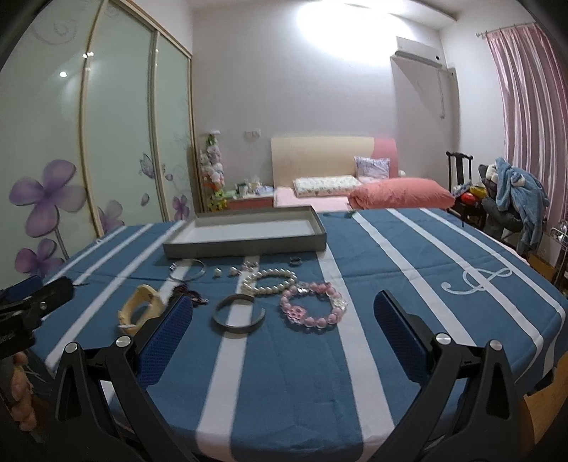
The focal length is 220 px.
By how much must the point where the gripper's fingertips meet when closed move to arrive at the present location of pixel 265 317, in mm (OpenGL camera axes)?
(-23, -70, -123)

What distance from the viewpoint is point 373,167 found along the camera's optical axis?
86.70 inches

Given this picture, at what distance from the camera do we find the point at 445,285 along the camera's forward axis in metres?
0.262

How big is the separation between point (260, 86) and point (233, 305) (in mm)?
2488

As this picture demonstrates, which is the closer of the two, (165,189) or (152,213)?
(152,213)

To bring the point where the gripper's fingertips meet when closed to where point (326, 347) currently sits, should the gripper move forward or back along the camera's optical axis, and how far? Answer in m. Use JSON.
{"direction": "forward", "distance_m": 0.073}

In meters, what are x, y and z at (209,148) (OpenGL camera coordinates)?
(-0.774, 0.871, -2.109)

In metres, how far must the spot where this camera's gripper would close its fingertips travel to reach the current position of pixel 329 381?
0.114

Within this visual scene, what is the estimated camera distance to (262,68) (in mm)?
1989

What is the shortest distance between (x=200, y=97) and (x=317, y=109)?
4.505 ft

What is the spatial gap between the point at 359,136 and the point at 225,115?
1549 millimetres

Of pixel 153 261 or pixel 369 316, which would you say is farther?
pixel 153 261

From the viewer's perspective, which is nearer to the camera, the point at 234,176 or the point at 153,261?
the point at 153,261

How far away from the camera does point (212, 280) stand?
335 millimetres

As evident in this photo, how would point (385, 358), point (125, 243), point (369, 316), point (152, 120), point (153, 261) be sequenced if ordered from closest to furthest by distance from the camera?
point (385, 358) → point (369, 316) → point (153, 261) → point (125, 243) → point (152, 120)

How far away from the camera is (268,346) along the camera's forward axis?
210mm

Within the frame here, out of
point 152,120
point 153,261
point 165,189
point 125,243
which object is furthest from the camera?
point 165,189

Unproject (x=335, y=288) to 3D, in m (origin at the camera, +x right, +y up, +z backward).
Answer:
(0.074, -0.081, -0.299)

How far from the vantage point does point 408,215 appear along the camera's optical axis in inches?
22.35

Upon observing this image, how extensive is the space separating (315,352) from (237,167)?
2407 mm

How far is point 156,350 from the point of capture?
0.213 feet

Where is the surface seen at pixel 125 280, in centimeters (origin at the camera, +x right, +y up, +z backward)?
(-30.0, -9.5, -32.9)

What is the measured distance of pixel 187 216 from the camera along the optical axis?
2105mm

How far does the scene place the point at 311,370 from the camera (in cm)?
17.7

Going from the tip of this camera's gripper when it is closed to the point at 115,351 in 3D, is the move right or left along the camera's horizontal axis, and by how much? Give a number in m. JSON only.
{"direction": "left", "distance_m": 0.060}

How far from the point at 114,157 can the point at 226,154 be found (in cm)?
144.8

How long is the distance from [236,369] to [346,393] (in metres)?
0.107
